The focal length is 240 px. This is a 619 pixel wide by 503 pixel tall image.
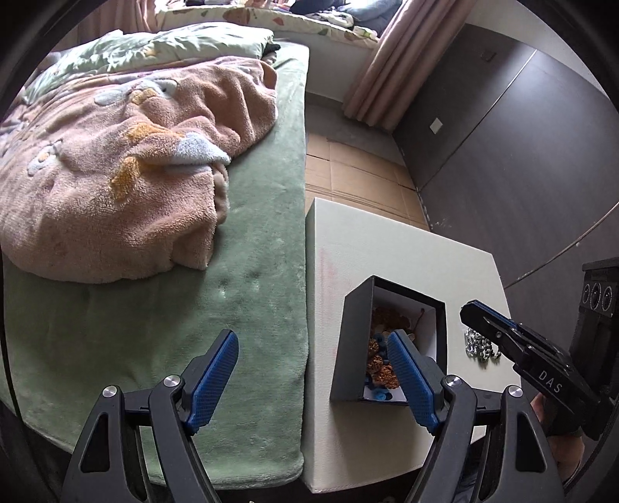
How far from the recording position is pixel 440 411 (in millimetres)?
61

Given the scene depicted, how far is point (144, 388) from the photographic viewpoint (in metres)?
0.156

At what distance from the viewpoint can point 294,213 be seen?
304mm

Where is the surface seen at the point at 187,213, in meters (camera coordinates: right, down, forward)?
(-0.112, -0.050, 0.191)

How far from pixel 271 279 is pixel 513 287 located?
2.811 ft

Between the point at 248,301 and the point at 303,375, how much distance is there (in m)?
0.093

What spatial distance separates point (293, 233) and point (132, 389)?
249 mm

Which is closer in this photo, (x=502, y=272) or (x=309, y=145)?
(x=502, y=272)

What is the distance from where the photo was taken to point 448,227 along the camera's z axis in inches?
39.45

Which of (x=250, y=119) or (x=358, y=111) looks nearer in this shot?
(x=250, y=119)

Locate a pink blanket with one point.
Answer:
(115, 174)

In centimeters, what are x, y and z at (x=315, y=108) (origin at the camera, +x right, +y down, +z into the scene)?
(2.6, -112.2, 139.6)

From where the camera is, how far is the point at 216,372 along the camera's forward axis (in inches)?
3.30

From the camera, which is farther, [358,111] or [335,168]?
[358,111]

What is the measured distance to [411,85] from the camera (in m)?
1.117

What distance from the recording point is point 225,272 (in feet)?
0.763

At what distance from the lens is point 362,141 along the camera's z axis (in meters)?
1.363

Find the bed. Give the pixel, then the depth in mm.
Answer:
(251,271), 243 mm

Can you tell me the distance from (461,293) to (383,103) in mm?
1472
